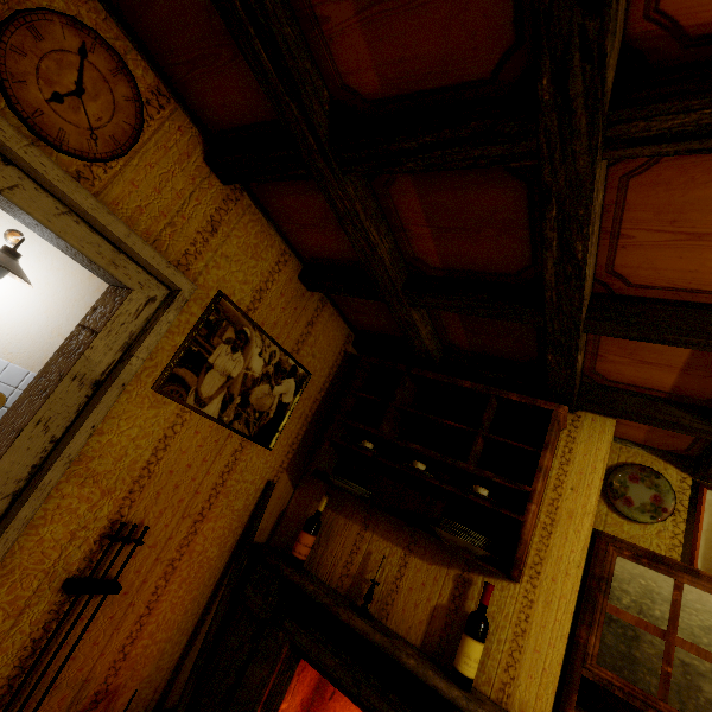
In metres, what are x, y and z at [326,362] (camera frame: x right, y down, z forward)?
(-0.22, 0.05, 2.88)

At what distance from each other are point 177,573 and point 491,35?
8.98ft

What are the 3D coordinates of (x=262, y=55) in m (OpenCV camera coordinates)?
(-0.29, -0.92, 1.14)

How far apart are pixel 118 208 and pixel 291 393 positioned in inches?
58.3

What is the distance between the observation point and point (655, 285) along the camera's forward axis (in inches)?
55.6

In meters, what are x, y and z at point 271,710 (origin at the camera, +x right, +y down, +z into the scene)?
(-0.50, 2.08, 2.28)

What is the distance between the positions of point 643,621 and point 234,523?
226 centimetres

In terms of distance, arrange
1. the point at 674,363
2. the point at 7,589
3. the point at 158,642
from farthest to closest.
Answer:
the point at 158,642 → the point at 674,363 → the point at 7,589

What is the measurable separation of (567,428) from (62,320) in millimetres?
4445

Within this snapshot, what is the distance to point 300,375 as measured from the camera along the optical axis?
8.73 ft

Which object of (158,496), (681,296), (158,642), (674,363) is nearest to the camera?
(681,296)

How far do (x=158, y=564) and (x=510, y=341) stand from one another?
2.29 meters

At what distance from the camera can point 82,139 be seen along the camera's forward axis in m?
1.38

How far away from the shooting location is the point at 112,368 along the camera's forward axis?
1636 mm

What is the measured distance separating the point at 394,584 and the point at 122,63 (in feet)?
9.42

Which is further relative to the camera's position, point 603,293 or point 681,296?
point 603,293

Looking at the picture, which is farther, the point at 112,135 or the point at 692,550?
the point at 692,550

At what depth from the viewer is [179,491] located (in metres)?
2.06

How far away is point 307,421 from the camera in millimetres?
2844

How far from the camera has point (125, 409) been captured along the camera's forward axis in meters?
1.73

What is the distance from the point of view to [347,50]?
3.75 ft

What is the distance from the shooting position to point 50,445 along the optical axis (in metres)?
1.51

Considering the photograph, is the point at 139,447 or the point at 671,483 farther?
the point at 671,483
